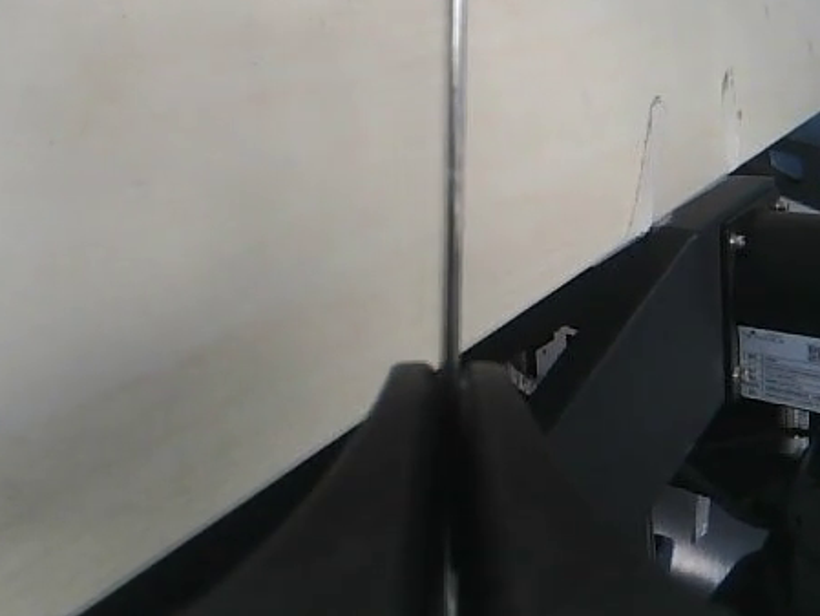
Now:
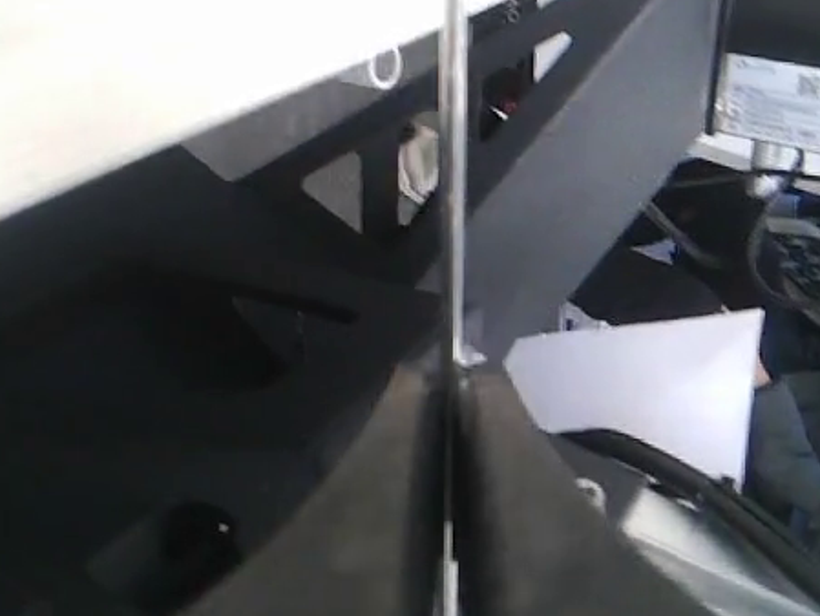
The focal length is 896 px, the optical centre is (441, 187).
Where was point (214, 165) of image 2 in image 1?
hidden
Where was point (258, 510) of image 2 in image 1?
out of view
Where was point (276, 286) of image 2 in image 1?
hidden
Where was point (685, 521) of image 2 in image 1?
out of view
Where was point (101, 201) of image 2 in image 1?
hidden
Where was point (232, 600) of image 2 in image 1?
on the gripper
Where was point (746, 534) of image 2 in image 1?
out of view
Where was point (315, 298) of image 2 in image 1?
out of view
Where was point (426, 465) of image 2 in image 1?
on the gripper
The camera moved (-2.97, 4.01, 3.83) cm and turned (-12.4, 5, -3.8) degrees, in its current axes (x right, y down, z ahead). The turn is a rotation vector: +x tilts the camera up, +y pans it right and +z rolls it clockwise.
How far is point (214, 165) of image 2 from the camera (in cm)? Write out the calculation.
Same point in image 1: hidden, so can't triangulate
Estimated depth ~ 45.5 cm
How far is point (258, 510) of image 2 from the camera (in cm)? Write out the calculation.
Same point in image 1: out of view, so can't triangulate
Estimated depth ~ 21.9 cm
